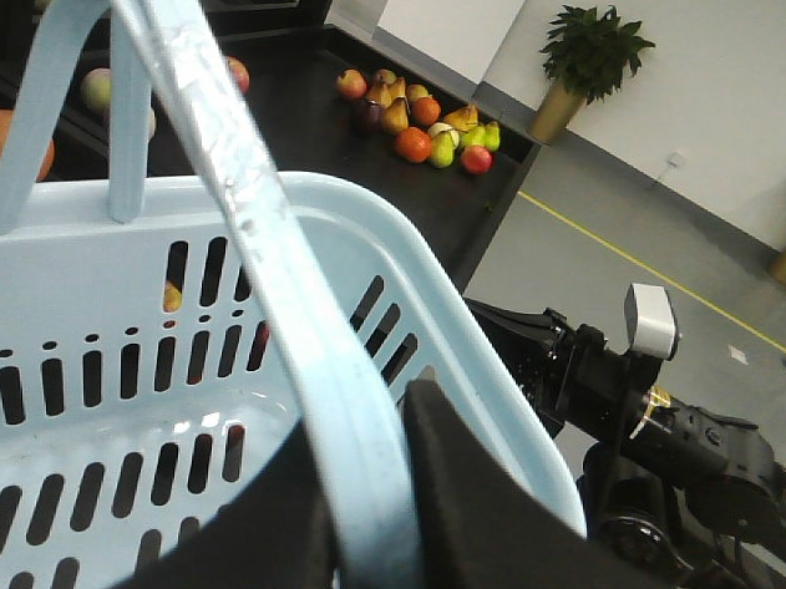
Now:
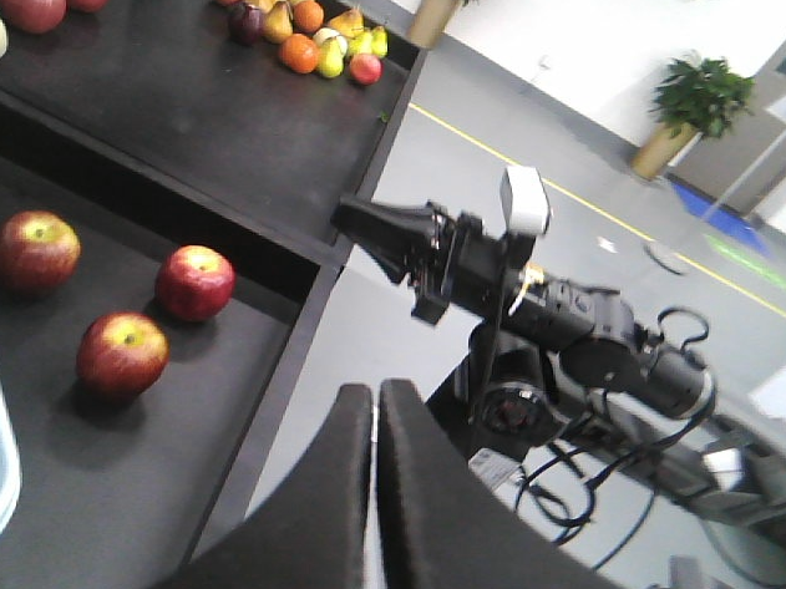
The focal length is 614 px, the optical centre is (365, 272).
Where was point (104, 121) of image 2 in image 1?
hidden
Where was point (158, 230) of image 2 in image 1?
hidden
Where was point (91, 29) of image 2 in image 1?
hidden
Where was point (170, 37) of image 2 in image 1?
[296, 128]
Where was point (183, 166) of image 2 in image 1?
hidden
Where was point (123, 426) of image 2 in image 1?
hidden
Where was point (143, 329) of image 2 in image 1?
hidden
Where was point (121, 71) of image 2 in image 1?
hidden
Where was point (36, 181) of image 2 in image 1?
hidden
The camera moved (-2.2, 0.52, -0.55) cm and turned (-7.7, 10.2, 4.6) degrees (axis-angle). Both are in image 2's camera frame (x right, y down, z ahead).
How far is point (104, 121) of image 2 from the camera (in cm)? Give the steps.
In image 1: hidden, so can't triangulate
Depth by eye ≈ 94.3 cm
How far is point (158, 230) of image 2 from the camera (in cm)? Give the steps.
In image 1: hidden, so can't triangulate
Depth by eye ≈ 77.4 cm
